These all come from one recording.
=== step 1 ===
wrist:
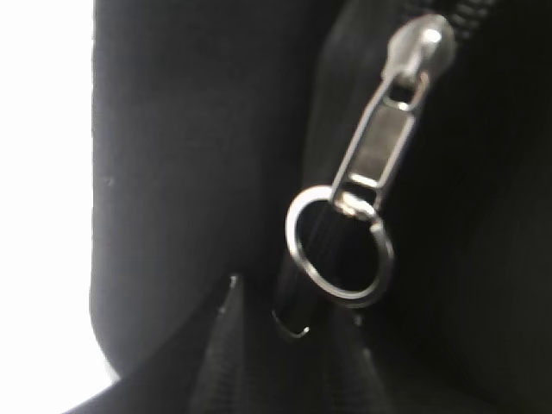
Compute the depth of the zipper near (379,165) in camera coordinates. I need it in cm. approx. 9.7 cm
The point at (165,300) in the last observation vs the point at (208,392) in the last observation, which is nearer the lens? the point at (208,392) in the last observation
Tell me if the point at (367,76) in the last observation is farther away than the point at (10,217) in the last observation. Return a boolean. false
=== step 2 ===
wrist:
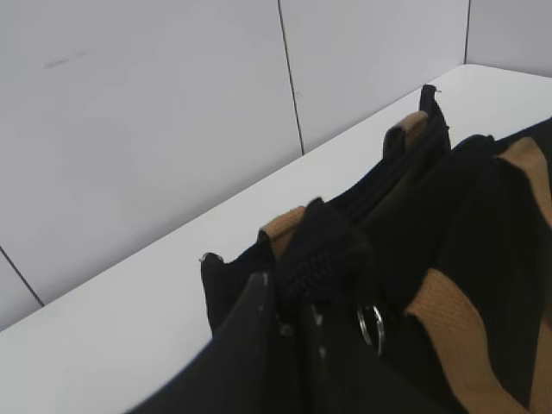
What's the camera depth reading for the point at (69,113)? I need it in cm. approx. 40.3 cm
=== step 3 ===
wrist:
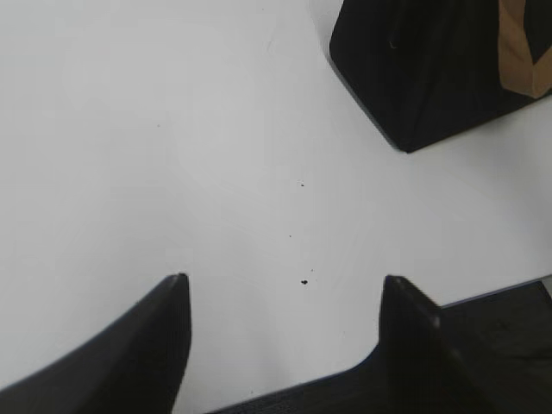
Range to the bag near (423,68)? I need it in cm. approx. 34.2 cm
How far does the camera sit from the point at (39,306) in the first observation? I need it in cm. approx. 15.3 cm
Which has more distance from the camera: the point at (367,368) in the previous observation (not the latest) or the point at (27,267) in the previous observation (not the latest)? the point at (27,267) in the previous observation (not the latest)
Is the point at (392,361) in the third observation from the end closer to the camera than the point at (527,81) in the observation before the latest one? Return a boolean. true
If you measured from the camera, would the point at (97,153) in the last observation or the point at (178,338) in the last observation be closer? the point at (178,338) in the last observation
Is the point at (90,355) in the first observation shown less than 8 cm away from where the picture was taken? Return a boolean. false
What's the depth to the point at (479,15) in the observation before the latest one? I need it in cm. approx. 71.2 cm
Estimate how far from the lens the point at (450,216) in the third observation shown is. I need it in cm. approx. 37.1 cm
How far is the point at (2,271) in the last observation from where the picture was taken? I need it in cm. approx. 33.2 cm
